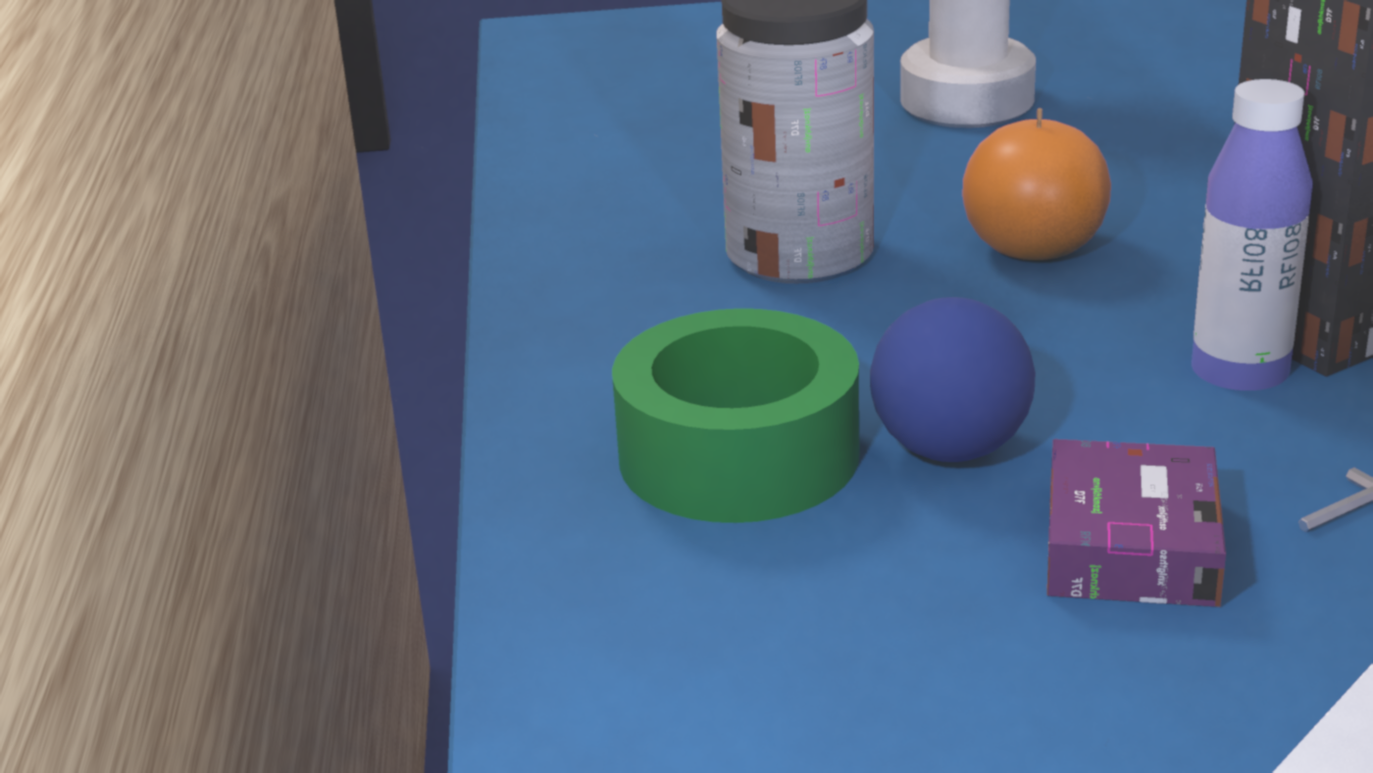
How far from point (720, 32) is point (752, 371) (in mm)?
201

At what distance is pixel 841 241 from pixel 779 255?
0.034 meters

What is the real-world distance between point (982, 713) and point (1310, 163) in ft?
1.102

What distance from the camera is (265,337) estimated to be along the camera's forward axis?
3.389 ft

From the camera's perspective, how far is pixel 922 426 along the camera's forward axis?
854mm

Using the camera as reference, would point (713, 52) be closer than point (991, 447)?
No

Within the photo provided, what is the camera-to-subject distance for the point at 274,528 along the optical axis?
3.321ft

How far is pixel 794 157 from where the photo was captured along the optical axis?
1010mm

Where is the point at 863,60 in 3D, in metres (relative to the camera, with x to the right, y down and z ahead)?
(0.091, -0.168, 1.002)

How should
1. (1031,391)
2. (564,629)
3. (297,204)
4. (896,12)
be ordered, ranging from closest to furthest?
(564,629)
(1031,391)
(297,204)
(896,12)

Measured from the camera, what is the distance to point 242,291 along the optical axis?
978mm

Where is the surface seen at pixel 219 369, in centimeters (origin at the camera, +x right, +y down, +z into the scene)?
(-21.7, -0.8, 90.1)

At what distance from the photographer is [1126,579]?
785 mm

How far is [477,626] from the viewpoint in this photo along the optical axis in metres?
0.798

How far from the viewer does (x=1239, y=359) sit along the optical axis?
3.032ft

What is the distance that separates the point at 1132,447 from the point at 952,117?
432mm

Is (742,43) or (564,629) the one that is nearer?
(564,629)

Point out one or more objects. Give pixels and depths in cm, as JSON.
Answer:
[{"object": "ball", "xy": [952, 379], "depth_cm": 84.3}]
